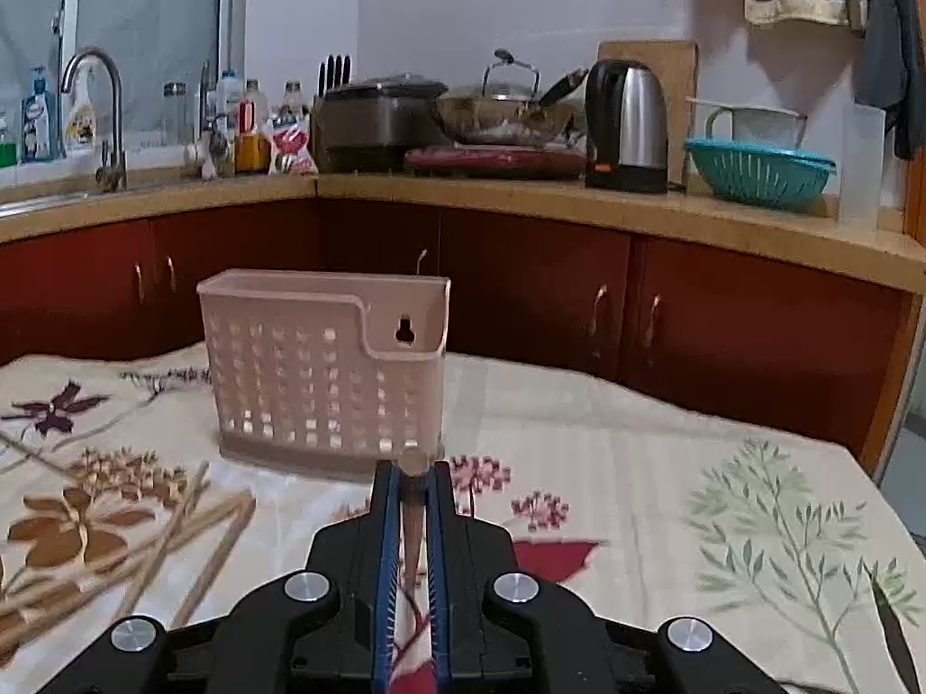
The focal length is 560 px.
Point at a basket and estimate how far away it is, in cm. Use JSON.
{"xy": [324, 365], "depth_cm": 38.8}
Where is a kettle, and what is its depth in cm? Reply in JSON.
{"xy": [625, 92], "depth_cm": 78.4}
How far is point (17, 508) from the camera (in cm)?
34.4
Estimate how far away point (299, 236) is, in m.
1.172
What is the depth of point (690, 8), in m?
0.979
